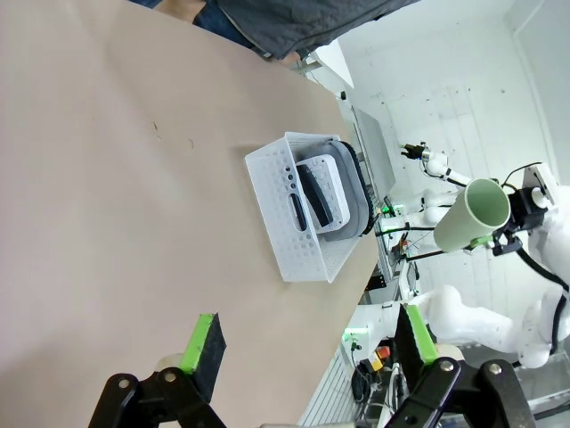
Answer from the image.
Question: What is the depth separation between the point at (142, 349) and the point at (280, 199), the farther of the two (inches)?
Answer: 7.9 inches.

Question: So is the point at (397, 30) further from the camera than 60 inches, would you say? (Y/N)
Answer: Y.

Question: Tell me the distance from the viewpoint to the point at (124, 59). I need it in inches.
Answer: 10.9 inches.

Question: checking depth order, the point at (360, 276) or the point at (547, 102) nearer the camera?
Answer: The point at (360, 276).

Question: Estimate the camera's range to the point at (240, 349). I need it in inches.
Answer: 13.7 inches.

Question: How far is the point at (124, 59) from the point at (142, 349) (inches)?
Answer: 11.0 inches.

